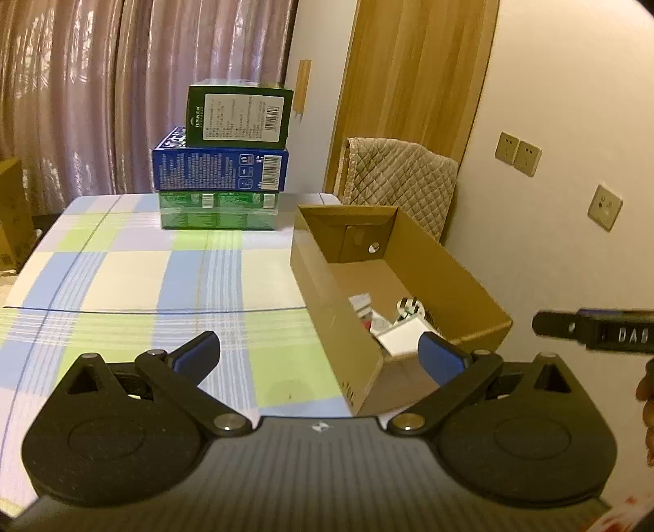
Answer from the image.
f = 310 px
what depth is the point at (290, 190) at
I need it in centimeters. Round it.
roughly 131 centimeters
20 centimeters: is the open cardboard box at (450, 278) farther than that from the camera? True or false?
true
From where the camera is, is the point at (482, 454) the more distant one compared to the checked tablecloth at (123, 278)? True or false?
false
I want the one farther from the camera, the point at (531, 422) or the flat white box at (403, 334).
the flat white box at (403, 334)
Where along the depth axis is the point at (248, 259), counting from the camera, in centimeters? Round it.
roughly 59 centimeters
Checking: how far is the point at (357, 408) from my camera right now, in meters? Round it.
roughly 0.33 meters
